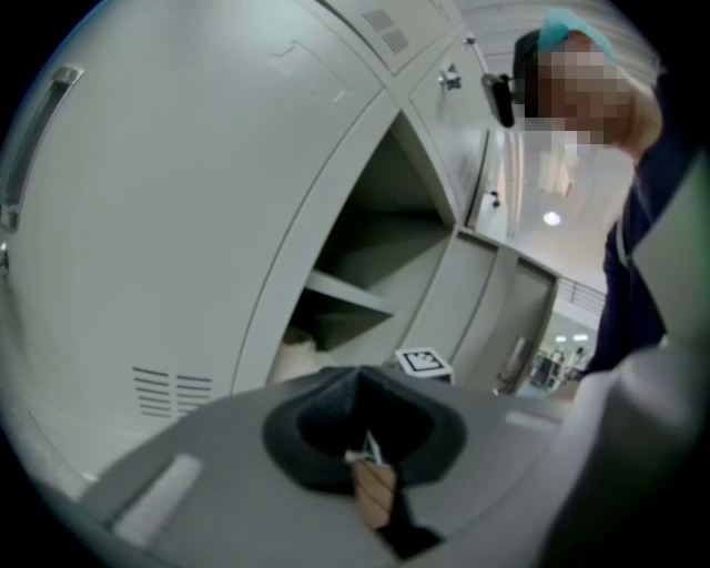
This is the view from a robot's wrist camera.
Q: Please give distance of point (389, 145) from point (373, 355). Answer in centimeters. Return JSON.
A: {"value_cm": 40.0}
Q: What's the distance from my viewpoint to point (416, 257)? Answer in centimeters. Return JSON.
A: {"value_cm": 35.9}
Q: Work out how far point (484, 210) is from the camera's viewpoint. Answer in centimeters. Return JSON.
A: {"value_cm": 34.3}
Q: Which of the two, point (373, 355) or point (264, 295), is further from the camera? Return JSON.
A: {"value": "point (373, 355)"}
Q: Give me the depth of point (475, 199). Answer in centimeters. Return JSON.
A: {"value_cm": 32.6}
Q: how far point (312, 206) from point (264, 295)
Answer in centimeters. Return JSON.
A: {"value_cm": 7.3}
Q: Work out how far point (389, 145) is from the camera's viewpoint. Answer in centimeters. Return JSON.
A: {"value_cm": 20.8}
